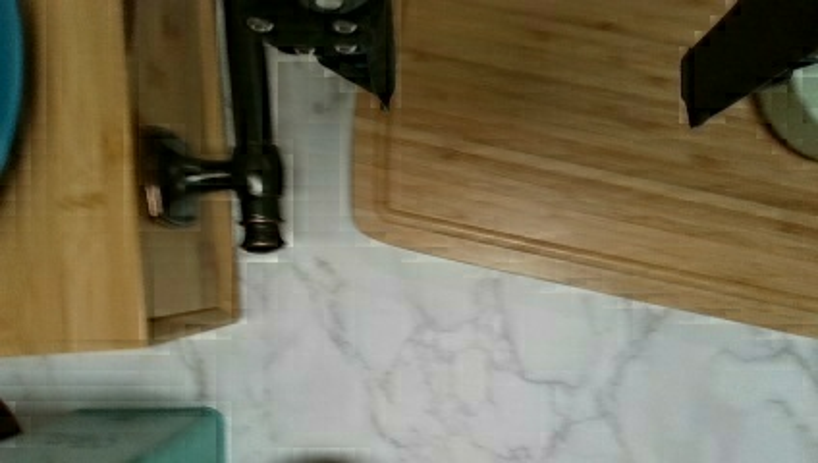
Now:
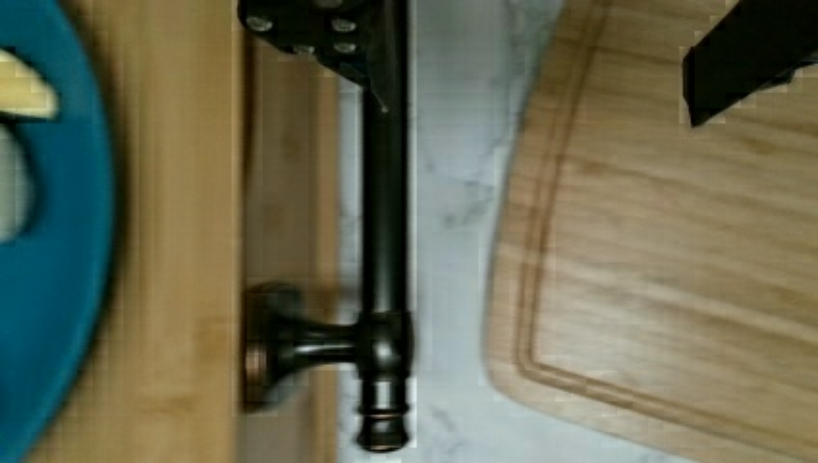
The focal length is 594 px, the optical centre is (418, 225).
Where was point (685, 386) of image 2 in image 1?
[501, 218]
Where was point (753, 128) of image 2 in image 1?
[540, 21]
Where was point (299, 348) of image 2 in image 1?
[189, 178]
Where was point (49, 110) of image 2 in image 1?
out of view
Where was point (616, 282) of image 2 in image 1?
[446, 143]
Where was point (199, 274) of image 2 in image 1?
[102, 101]
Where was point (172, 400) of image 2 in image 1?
[85, 196]
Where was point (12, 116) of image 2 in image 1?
out of view
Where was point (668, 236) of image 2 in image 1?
[483, 106]
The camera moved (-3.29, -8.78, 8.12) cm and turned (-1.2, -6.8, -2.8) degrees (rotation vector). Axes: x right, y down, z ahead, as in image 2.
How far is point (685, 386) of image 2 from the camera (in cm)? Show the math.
In image 1: (501, 218)
Lens distortion: small
Corrected for the turn = (501, 218) rotated by (1.2, 6.8, 2.8) degrees = (575, 211)
Parallax in y = 211 - 386 = -175 px
Pixels from centre = 211 - 225 = -14 px
Depth = (focal length * move down - pixels from centre * move ahead) / parallax = (594 * (-8.78) - (-14) * 8.12) / (-175) = (-5215.32 - (-113.68)) / (-175) = -5101.64 / (-175) = 29.2 cm
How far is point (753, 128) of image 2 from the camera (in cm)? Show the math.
In image 1: (540, 21)
Lens distortion: small
Corrected for the turn = (540, 21) rotated by (1.2, 6.8, 2.8) degrees = (628, 8)
Parallax in x = 628 - 753 = -125 px
Pixels from centre = 628 - 418 = 210 px
Depth = (focal length * move right - pixels from centre * move ahead) / parallax = (594 * (-3.29) - 210 * 8.12) / (-125) = (-1954.26 - 1705.2) / (-125) = -3659.46 / (-125) = 29.3 cm
